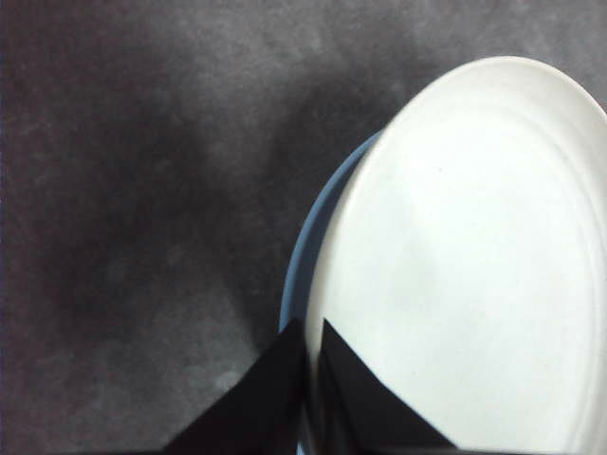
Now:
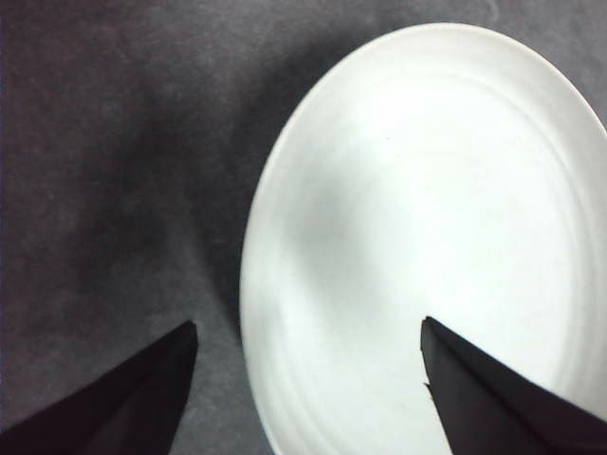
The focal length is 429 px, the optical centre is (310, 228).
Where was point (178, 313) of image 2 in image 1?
[216, 363]
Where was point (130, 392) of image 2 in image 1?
on the gripper
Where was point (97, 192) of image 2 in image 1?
[144, 244]
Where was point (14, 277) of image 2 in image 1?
[61, 327]
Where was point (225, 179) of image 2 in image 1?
[263, 232]
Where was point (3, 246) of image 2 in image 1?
[52, 297]
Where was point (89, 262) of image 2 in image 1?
[134, 312]
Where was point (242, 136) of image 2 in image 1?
[280, 191]
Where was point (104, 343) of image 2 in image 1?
[144, 394]
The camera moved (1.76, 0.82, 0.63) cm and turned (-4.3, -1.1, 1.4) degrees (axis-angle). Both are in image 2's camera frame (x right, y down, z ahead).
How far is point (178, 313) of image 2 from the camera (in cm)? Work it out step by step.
Same point in image 1: (216, 363)
Lens distortion: small
Corrected for the turn = (216, 363) rotated by (4.3, 1.1, -1.4) degrees = (229, 330)
Shift in x = 229 - 178 = 51 px
Pixels from centre = 229 - 310 = -81 px
Depth = (focal length * move right - pixels from centre * move ahead) / shift = (429 * 1.76 - (-81) * 0.63) / 51 = (755.04 - (-51.03)) / 51 = 806.07 / 51 = 15.8 cm
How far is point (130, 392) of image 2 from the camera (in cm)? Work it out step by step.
Same point in image 1: it moves with the camera, so can't triangulate
Depth by eye ~ 8.6 cm
